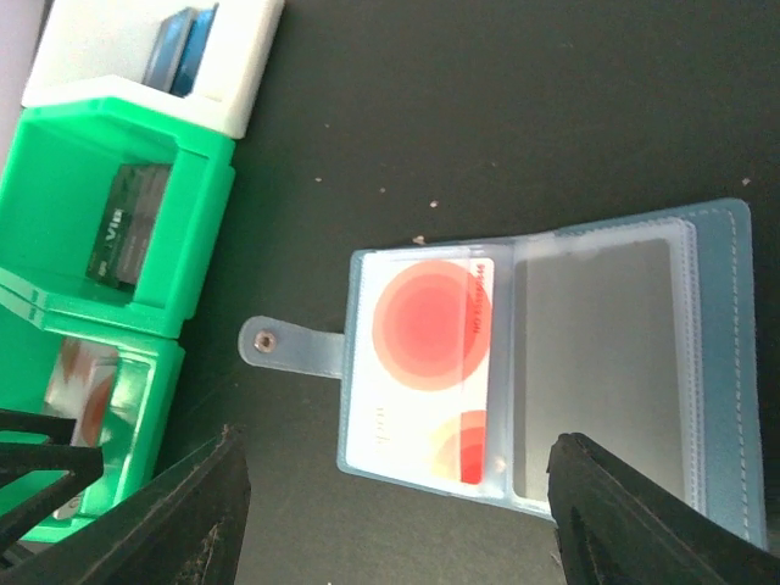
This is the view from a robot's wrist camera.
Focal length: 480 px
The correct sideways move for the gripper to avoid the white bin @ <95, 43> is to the right.
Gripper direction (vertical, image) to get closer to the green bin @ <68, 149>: up.
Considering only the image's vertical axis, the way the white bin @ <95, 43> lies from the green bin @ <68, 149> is up.
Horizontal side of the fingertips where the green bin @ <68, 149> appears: left
